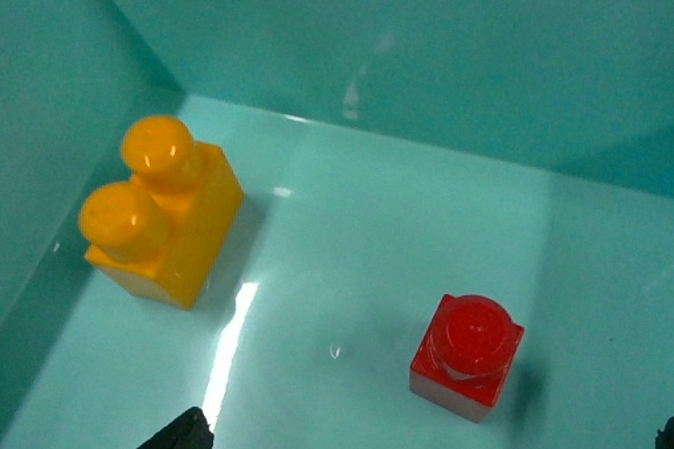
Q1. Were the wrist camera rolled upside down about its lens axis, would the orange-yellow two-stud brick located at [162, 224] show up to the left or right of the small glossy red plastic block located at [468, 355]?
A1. right

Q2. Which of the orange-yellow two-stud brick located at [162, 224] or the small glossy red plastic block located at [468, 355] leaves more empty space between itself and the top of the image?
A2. the small glossy red plastic block

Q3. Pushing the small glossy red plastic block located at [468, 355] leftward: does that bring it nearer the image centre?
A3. yes

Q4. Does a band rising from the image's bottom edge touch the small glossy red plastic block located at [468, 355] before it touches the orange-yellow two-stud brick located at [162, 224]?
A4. yes

